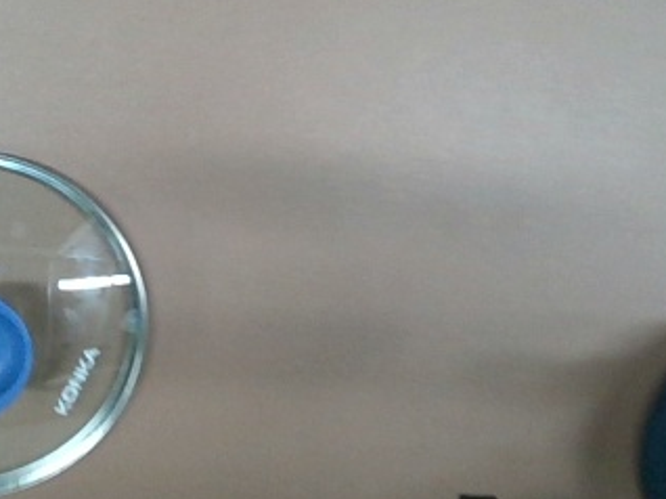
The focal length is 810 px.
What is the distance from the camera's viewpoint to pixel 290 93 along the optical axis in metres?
0.420

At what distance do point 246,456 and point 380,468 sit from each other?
0.080 meters

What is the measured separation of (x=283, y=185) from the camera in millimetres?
427

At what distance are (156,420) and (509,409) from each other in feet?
0.687

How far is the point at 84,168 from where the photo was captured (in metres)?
0.393

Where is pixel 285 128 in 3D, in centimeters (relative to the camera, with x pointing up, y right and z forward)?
(6.3, -2.5, 42.2)

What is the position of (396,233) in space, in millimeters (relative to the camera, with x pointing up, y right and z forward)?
(9, 34, 452)

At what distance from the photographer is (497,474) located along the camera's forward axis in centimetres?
49.8

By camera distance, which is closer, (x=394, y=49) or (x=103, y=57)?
(x=103, y=57)

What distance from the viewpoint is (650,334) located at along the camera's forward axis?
0.516 m

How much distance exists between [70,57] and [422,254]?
214mm

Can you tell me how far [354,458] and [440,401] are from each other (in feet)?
0.195

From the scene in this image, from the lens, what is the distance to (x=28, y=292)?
393mm

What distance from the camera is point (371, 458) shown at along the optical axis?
1.541 feet

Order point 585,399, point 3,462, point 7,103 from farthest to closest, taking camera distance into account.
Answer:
point 585,399
point 3,462
point 7,103

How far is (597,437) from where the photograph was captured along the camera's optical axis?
0.517 metres

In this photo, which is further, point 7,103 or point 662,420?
point 662,420

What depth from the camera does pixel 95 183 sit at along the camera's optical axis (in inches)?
15.56

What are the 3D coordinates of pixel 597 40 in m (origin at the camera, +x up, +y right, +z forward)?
(0.119, 0.150, 0.472)

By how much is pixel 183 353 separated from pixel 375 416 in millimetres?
118

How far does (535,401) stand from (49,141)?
316 millimetres

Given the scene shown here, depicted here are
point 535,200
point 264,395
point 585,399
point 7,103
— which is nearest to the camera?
point 7,103

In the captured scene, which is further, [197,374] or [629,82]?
[629,82]
